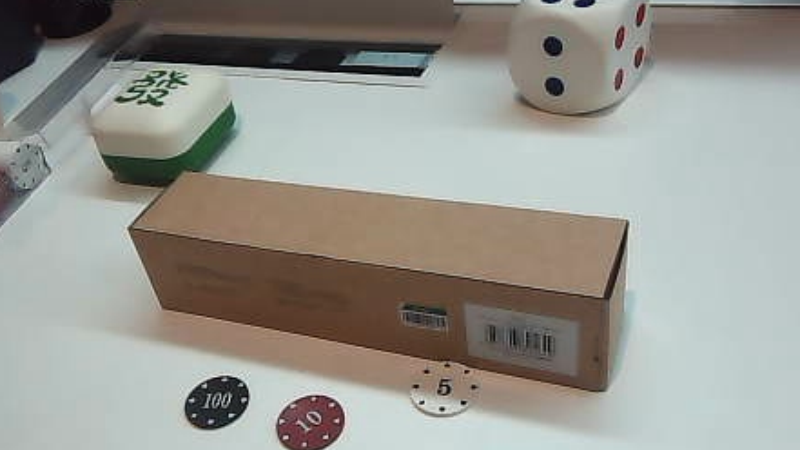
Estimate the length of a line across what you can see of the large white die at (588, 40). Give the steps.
Real size ≈ 10.4 cm
Opposite edges: (508, 40), (648, 40)
Apparent size = 648 − 508 = 140 px
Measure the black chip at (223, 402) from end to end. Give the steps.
Real size ≈ 3.8 cm
Opposite edges: (185, 402), (247, 402)
Apparent size = 247 − 185 = 62 px
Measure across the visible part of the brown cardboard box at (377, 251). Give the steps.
Real size ≈ 8.9 cm
Opposite edges: (367, 345), (384, 195)
Apparent size = √((384 − 367)² + (345 − 195)²) = 151 px
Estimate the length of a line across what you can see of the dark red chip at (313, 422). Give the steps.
Real size ≈ 3.9 cm
Opposite edges: (275, 429), (343, 418)
Apparent size = √((343 − 275)² + (429 − 418)²) = 69 px
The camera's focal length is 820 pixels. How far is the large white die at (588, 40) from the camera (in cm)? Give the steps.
Distance = focal length × real size / apparent size = 820 × 10.4 / 140 = 60.9 cm
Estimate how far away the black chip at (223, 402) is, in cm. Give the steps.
Distance = focal length × real size / apparent size = 820 × 3.8 / 62 = 50.3 cm
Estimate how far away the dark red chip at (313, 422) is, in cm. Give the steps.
Distance = focal length × real size / apparent size = 820 × 3.9 / 69 = 46.3 cm
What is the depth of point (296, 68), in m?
0.777
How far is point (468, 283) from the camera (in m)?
0.426
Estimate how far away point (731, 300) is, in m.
0.470
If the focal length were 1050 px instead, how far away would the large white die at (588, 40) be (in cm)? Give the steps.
Distance = focal length × real size / apparent size = 1050 × 10.4 / 140 = 78.0 cm
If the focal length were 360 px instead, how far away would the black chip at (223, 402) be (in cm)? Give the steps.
Distance = focal length × real size / apparent size = 360 × 3.8 / 62 = 22.1 cm
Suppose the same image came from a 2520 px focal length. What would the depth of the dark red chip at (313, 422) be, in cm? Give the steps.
Distance = focal length × real size / apparent size = 2520 × 3.9 / 69 = 142.4 cm
